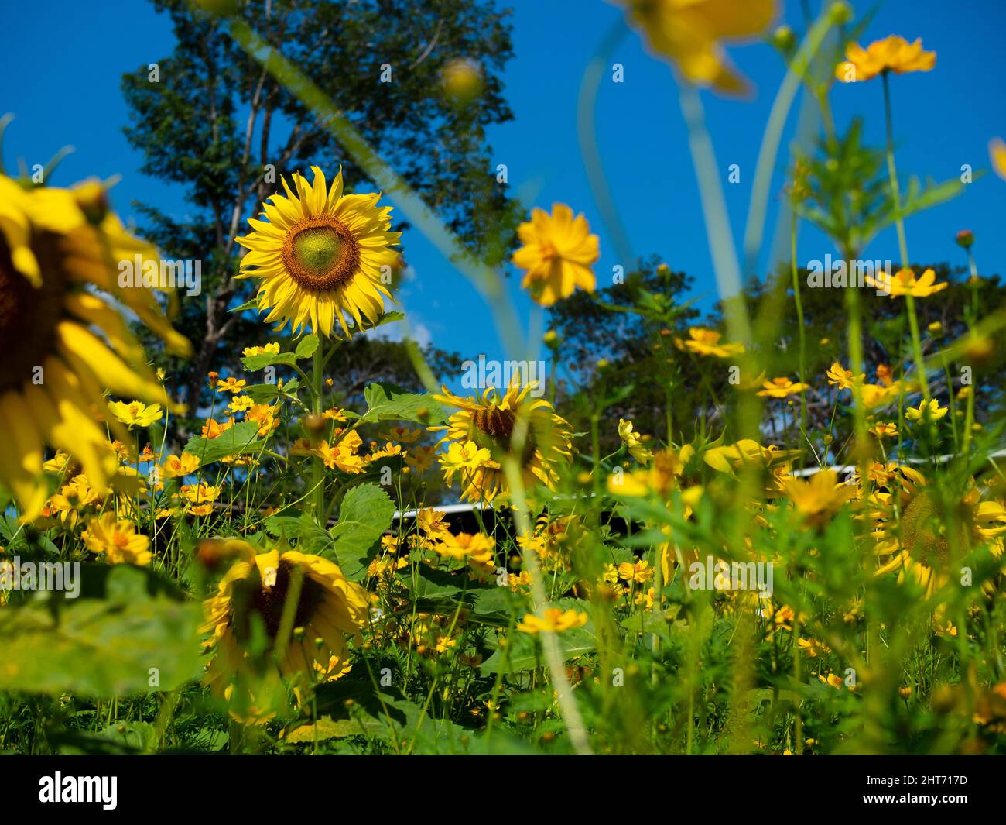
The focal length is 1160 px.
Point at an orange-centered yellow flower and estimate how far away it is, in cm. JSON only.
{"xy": [556, 254], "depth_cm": 75.4}
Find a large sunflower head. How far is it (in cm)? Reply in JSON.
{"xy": [267, 609], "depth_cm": 92.9}
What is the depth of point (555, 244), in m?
0.747
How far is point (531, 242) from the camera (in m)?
0.747
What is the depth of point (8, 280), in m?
0.708
